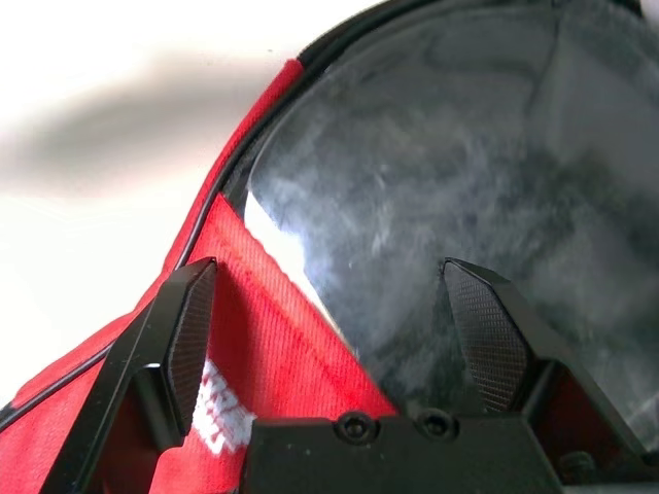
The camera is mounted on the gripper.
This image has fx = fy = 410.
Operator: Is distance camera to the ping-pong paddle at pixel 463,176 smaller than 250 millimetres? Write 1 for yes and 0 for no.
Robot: 1
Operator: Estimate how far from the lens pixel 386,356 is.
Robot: 131 millimetres.
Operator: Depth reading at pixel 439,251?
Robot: 131 millimetres.
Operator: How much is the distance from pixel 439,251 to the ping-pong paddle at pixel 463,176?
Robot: 27 millimetres.
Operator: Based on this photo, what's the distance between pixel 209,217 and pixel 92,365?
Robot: 68 millimetres.
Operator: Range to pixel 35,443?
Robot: 137 millimetres.
